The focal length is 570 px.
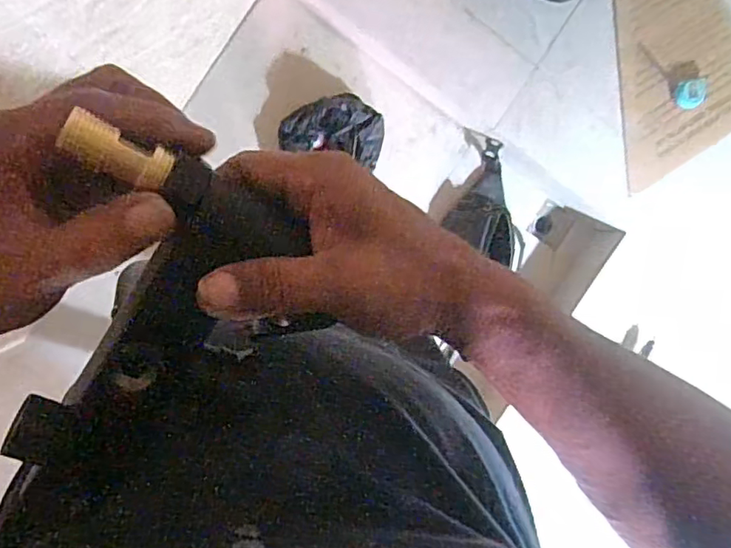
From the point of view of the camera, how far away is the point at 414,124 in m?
1.367

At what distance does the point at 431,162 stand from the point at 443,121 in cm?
9.9

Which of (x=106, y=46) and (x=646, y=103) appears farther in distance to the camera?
(x=646, y=103)

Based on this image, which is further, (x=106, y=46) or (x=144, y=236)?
(x=106, y=46)

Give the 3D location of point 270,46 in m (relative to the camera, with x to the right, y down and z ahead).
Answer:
(-0.215, -0.516, 1.279)

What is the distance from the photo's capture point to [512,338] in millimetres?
273

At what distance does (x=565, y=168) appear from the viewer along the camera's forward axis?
139.9 centimetres

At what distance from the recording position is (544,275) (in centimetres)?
150.3

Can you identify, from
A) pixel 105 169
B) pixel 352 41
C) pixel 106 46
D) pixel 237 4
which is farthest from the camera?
pixel 352 41

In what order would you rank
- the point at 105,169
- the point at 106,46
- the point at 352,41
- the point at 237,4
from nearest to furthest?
the point at 105,169, the point at 106,46, the point at 237,4, the point at 352,41

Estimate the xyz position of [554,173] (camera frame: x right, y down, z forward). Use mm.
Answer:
(452, -243, 1405)

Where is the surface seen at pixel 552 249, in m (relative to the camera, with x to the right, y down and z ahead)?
(0.473, -0.062, 1.487)

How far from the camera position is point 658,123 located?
1.357 metres

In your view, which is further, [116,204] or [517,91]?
[517,91]

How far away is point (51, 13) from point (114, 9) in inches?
5.34

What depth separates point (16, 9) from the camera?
512mm

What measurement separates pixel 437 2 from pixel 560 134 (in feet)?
1.359

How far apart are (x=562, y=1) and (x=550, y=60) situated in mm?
120

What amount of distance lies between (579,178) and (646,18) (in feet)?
1.201

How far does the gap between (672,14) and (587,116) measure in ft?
0.897

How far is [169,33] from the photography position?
0.907 metres

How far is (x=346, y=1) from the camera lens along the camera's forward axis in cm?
124.5

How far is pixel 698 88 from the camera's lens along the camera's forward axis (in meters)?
1.338
